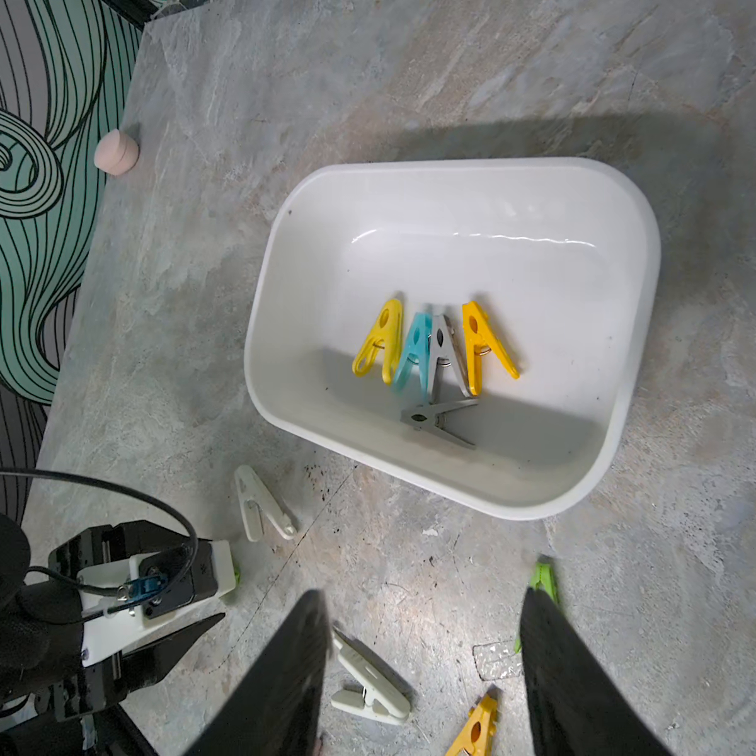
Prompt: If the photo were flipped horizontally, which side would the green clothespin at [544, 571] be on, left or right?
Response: Left.

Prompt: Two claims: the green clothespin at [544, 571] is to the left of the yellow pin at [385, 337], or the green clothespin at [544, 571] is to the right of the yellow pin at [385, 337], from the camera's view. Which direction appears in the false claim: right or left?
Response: Left.

